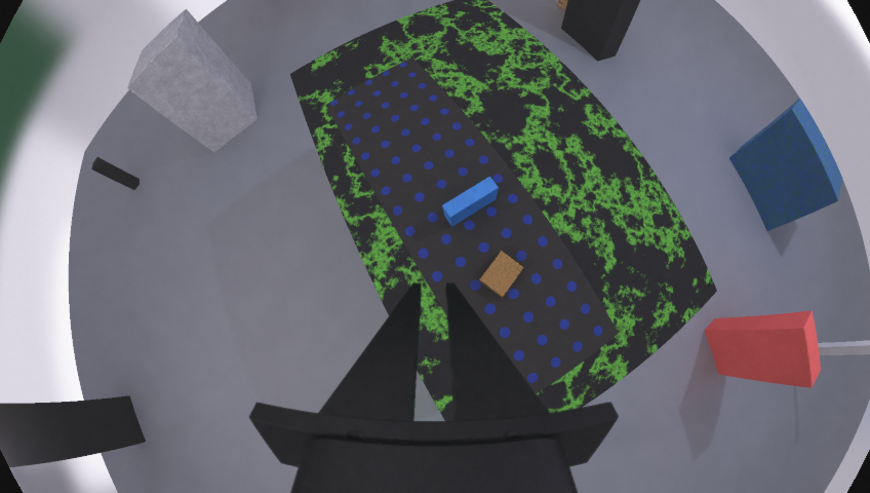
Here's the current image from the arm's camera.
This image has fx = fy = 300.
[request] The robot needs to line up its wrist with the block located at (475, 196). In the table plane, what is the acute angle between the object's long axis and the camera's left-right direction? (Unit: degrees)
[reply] 32 deg
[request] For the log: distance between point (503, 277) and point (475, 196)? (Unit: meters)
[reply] 0.126 meters
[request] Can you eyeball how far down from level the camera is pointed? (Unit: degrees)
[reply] 76 deg
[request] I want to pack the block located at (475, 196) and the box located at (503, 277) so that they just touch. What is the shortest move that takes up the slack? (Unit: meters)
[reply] 0.076 meters
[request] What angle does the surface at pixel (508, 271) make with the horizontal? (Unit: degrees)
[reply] 0 deg
